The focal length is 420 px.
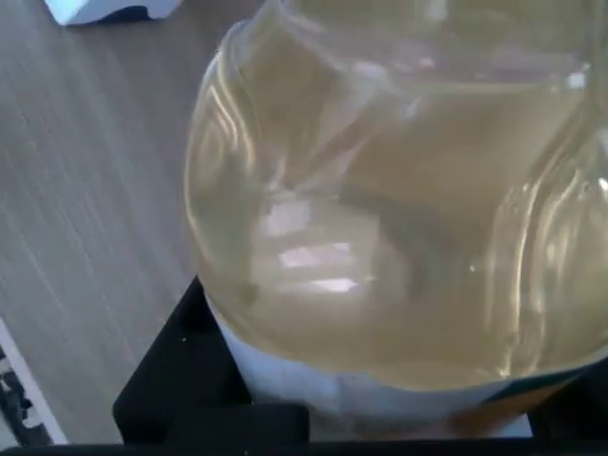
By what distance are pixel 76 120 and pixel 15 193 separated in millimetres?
78

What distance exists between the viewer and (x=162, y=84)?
42.0 centimetres

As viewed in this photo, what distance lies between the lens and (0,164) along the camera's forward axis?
0.308 meters

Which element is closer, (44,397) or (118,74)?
(44,397)

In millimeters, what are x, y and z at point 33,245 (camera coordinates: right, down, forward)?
(-198, 12, 316)

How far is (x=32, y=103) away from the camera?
0.329 metres

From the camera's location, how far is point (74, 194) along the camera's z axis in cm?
34.2

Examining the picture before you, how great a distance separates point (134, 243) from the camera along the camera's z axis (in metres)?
0.373

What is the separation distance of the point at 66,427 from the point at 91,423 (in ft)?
0.058

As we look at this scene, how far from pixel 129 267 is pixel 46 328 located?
0.077 metres

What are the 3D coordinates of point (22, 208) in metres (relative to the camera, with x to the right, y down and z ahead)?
(-0.205, -0.015, 0.314)

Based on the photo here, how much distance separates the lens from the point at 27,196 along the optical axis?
1.042 feet

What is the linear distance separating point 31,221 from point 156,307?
4.74 inches

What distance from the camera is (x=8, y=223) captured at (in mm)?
306

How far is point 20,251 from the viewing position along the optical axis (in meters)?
0.309
